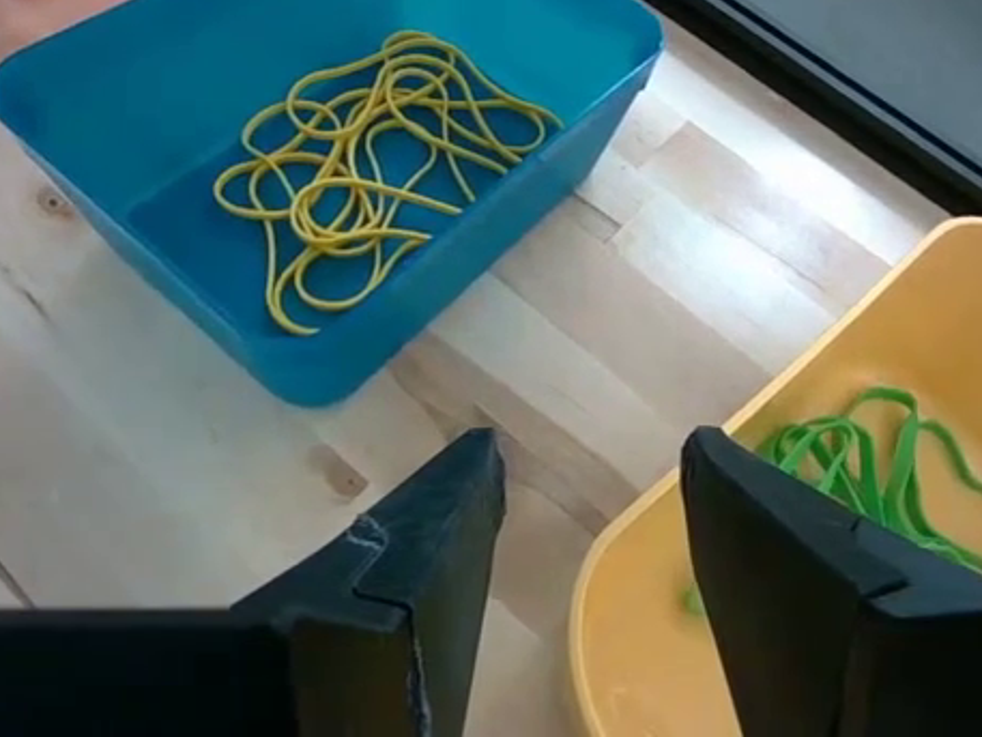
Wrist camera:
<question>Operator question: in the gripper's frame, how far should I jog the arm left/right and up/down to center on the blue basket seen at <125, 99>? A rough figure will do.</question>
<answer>Left by 6 in / up by 2 in.</answer>
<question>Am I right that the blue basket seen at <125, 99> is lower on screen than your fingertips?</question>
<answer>No.</answer>
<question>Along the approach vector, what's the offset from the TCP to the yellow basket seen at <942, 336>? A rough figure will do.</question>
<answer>Approx. 5 in.</answer>
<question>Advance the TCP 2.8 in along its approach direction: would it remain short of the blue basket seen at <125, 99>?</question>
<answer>Yes.</answer>
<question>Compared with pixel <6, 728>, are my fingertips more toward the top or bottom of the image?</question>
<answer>Top.</answer>
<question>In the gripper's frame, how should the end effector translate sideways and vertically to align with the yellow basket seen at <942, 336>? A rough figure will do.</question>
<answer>Right by 5 in / down by 1 in.</answer>
